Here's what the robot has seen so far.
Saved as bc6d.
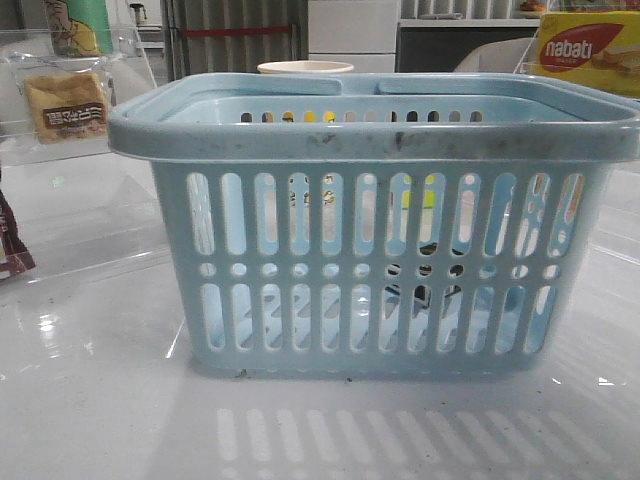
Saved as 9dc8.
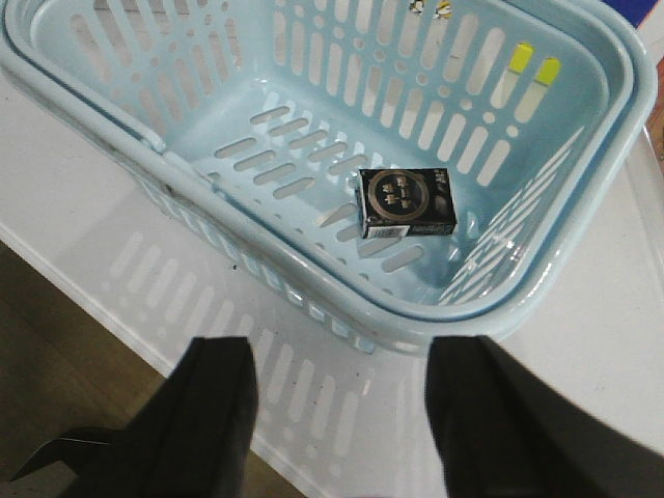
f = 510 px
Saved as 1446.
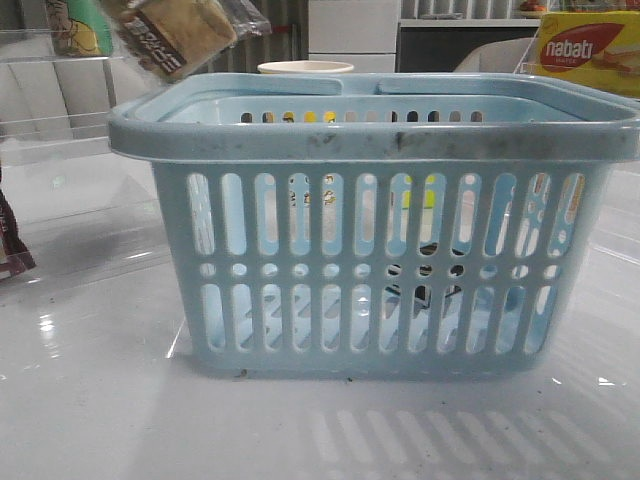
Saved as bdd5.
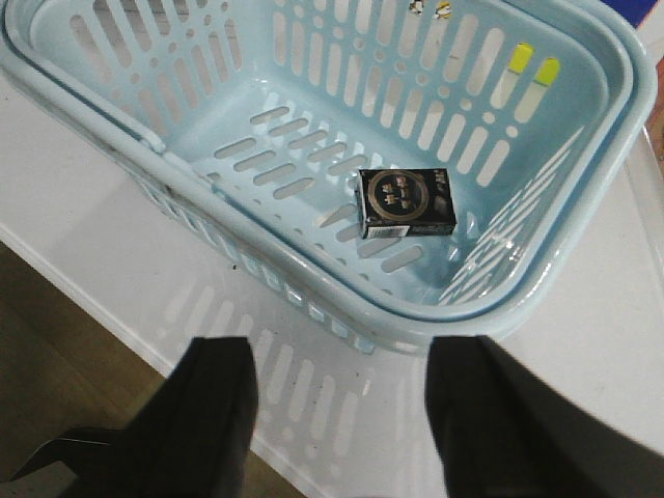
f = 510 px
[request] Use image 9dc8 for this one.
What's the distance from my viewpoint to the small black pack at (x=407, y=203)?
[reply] 400 millimetres, roughly.
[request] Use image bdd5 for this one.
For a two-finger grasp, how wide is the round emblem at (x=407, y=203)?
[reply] Roughly 47 millimetres.
